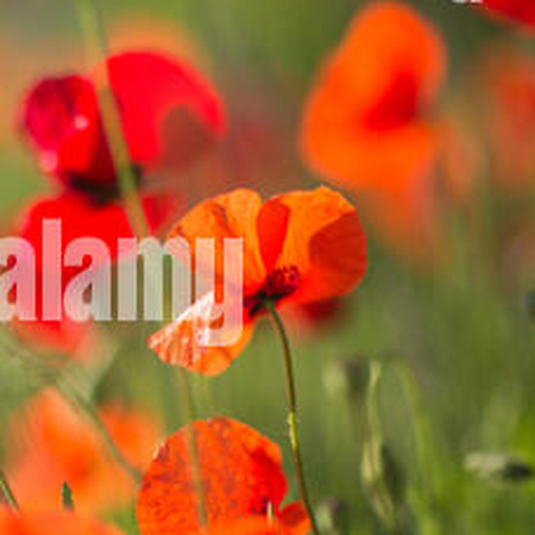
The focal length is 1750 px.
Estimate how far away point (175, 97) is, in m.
0.499
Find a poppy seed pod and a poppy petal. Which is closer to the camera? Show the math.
Poppy seed pod: pixel (382, 479), depth ≈ 47.4 cm
Poppy petal: pixel (220, 481), depth ≈ 43.1 cm
Compare the depths: 43.1 < 47.4
Answer: poppy petal
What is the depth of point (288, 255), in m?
0.442
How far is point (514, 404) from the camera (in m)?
0.645
